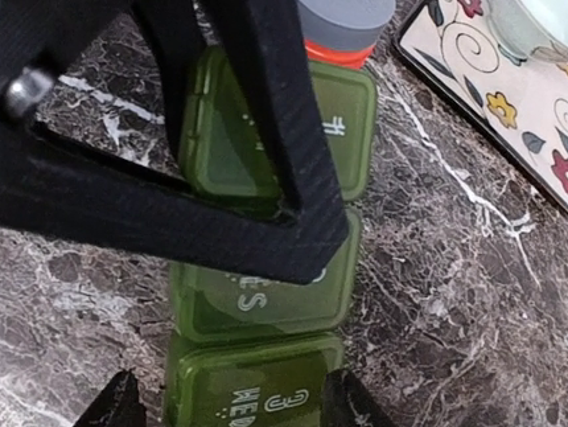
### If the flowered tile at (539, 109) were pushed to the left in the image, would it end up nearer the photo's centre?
Yes

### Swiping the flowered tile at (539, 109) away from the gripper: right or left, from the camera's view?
Right

